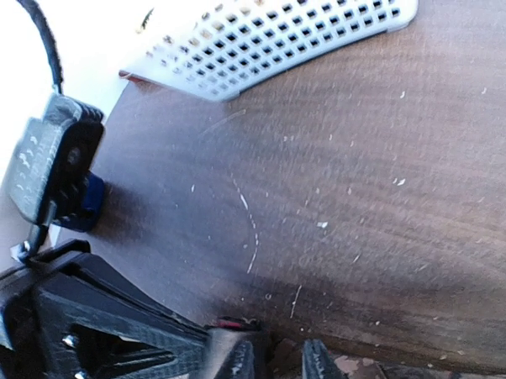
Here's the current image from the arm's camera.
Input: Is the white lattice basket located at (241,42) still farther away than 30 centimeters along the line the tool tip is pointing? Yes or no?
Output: no
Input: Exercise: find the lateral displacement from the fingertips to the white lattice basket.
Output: 2.3 centimeters left
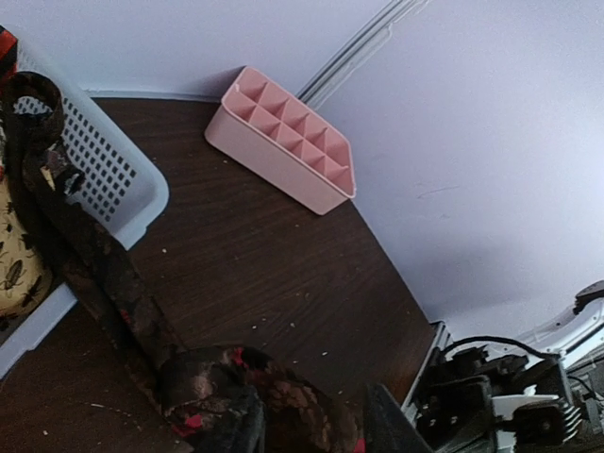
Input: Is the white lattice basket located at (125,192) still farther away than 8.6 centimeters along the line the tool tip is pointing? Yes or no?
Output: yes
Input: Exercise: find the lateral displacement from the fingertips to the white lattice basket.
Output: 19.7 centimeters left
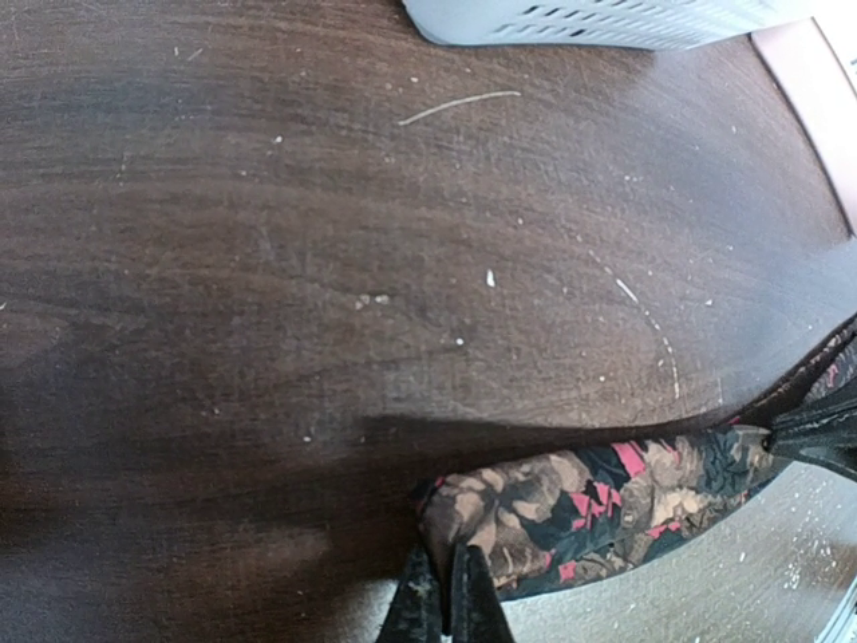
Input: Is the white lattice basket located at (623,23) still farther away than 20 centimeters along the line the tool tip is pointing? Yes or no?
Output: no
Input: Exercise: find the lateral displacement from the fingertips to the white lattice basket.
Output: 6.7 centimeters right
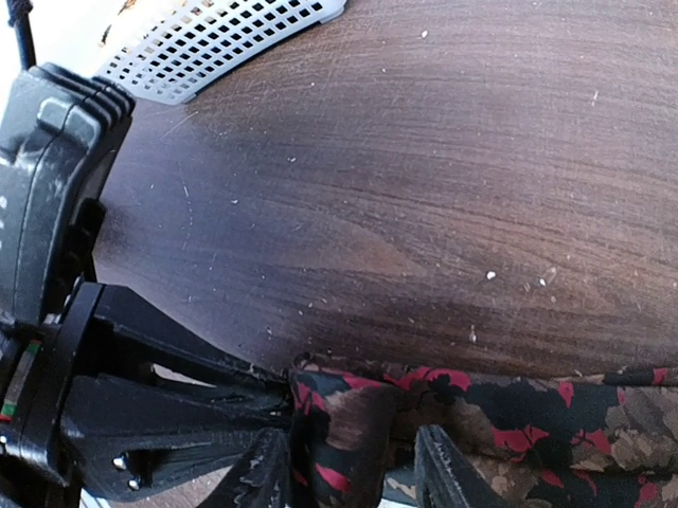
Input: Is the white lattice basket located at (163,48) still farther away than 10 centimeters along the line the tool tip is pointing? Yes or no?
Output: yes
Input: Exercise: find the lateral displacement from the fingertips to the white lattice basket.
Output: 13.5 centimeters left
